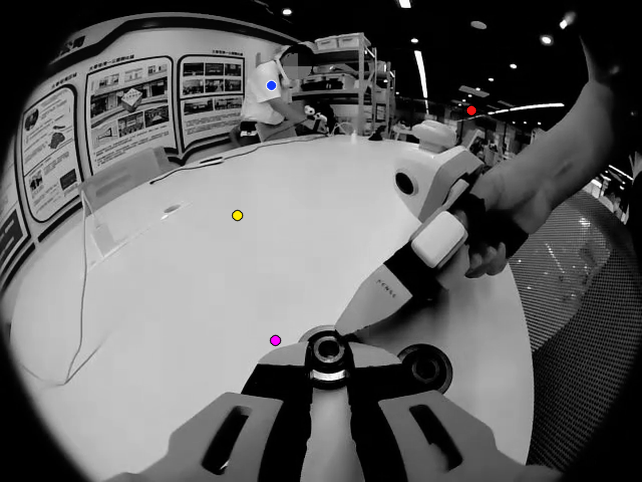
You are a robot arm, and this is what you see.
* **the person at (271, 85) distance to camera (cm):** 107
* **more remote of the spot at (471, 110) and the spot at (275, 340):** spot at (471, 110)
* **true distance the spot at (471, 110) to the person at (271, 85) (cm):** 626
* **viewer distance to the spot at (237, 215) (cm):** 32
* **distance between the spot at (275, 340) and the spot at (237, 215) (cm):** 24
